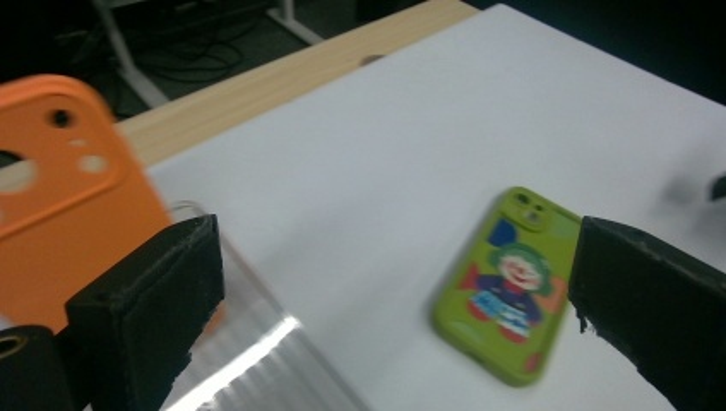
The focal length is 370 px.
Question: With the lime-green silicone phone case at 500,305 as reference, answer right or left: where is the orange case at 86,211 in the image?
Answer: left

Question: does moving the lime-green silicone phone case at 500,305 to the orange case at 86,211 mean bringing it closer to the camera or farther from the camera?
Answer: closer

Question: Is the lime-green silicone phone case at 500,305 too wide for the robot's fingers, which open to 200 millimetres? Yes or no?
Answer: No

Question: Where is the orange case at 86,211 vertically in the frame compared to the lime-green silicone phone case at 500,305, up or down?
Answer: up

